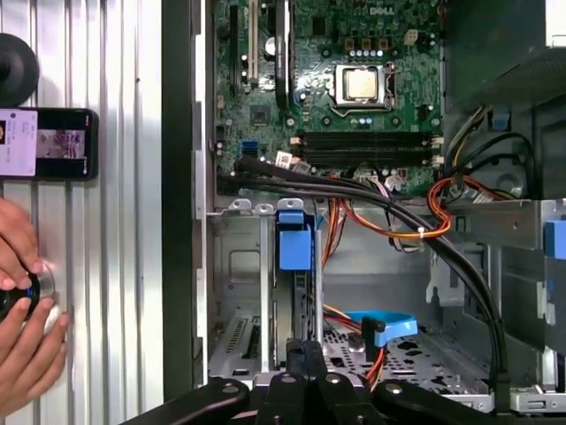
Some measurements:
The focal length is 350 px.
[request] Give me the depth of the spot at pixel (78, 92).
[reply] Approx. 0.394 m
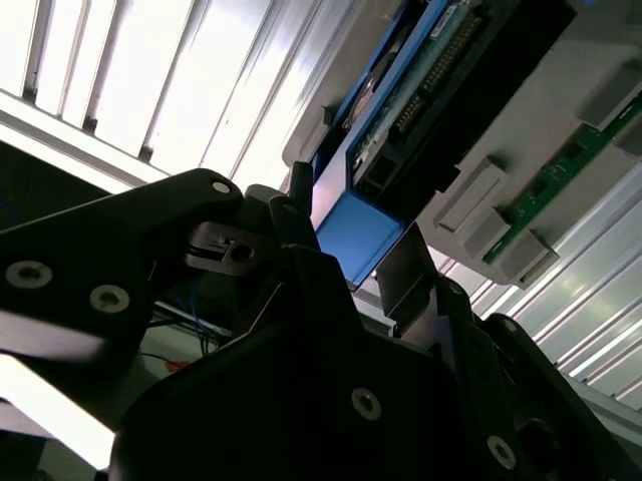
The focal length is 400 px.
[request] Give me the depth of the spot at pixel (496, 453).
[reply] Approx. 0.066 m
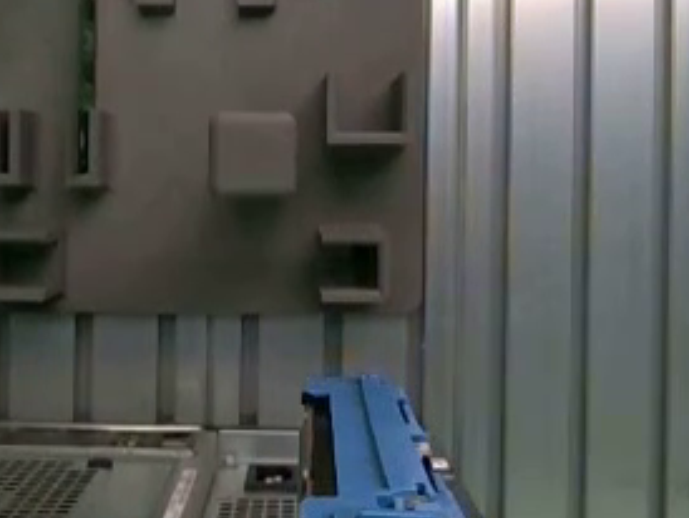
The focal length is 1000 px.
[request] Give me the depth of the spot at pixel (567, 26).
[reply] Approx. 0.480 m
